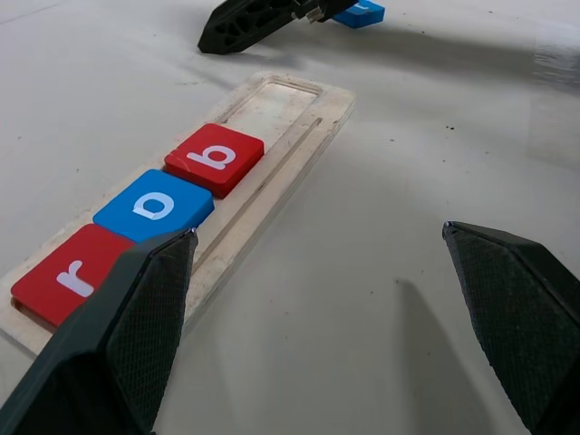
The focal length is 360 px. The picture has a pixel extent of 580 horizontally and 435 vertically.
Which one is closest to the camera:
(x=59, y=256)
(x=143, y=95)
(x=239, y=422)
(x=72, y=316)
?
(x=72, y=316)

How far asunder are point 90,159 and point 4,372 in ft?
0.313

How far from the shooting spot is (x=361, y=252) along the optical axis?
12.6 cm

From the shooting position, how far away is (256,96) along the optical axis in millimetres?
193

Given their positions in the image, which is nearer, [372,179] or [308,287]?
[308,287]

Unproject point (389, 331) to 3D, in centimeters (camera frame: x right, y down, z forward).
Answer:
(3.0, 3.3, 10.6)

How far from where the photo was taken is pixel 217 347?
0.336 ft

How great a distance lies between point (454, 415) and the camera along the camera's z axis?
0.295ft

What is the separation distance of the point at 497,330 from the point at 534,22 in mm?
301

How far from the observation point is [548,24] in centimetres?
26.9

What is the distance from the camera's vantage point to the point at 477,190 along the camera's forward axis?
147 millimetres

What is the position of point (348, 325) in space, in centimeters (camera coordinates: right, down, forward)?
(1.8, 3.2, 10.8)

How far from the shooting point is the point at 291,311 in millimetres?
111

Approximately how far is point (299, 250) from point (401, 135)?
0.087m

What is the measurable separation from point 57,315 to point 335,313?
0.080 m

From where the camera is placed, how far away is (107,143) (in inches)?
6.68

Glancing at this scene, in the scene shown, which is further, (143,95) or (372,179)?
(143,95)

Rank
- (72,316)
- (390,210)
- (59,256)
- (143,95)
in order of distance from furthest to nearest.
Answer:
(143,95) → (390,210) → (59,256) → (72,316)

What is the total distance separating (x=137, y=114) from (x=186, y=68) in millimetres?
54

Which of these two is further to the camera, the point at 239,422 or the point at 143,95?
the point at 143,95

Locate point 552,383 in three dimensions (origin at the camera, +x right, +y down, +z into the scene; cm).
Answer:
(4.7, 2.9, 6.2)

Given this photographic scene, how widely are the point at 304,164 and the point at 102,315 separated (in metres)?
0.106

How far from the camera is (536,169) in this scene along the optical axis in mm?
156
